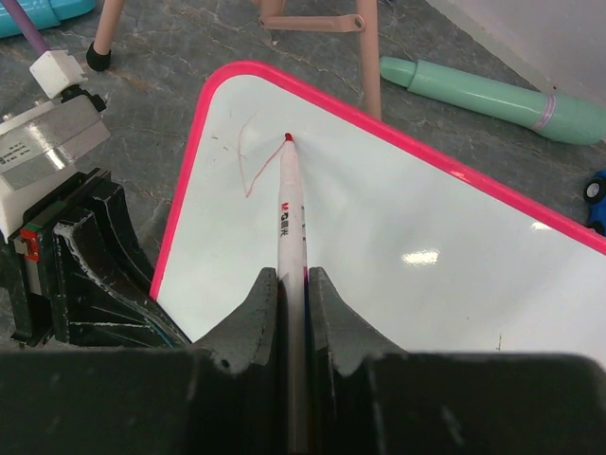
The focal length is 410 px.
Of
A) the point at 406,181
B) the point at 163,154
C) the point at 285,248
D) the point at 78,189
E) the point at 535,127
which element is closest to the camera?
the point at 285,248

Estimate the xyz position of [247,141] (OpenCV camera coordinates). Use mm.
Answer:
(-26, -40, 191)

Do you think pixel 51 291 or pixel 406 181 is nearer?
pixel 406 181

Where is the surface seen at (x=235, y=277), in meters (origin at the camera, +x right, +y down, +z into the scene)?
(-0.039, 0.029, 0.235)

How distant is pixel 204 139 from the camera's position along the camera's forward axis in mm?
196

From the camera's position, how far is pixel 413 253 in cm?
19.8

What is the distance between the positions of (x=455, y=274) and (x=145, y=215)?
28.3 cm

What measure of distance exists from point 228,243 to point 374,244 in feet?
0.259

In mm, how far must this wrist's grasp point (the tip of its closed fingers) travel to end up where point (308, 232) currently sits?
60

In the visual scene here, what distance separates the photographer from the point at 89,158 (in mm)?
376

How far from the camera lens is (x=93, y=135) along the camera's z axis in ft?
0.633

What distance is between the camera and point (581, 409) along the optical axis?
1.20 inches

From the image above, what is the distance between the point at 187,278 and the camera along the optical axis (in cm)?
24.5

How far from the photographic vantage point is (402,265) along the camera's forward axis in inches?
8.00

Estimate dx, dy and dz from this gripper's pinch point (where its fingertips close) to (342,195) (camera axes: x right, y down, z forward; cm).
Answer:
(2.1, -3.3, 4.4)

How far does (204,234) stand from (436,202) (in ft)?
0.401

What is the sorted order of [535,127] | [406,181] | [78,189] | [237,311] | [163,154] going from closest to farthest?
[237,311]
[406,181]
[78,189]
[163,154]
[535,127]

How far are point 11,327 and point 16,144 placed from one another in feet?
0.805

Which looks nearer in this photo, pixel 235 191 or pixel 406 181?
pixel 406 181

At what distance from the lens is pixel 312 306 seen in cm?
10.2

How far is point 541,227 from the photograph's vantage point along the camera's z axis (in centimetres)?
17.7

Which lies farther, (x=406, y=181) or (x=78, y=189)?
(x=78, y=189)

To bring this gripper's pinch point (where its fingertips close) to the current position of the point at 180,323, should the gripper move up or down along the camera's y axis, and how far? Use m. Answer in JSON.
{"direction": "down", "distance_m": 0.046}

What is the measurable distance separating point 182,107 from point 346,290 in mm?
271

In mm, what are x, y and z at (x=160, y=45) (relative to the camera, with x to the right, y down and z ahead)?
(-142, -181, 405)

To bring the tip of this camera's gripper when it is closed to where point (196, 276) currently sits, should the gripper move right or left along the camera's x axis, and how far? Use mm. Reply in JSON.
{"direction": "left", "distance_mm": 61}

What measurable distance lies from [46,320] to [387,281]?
20.5cm
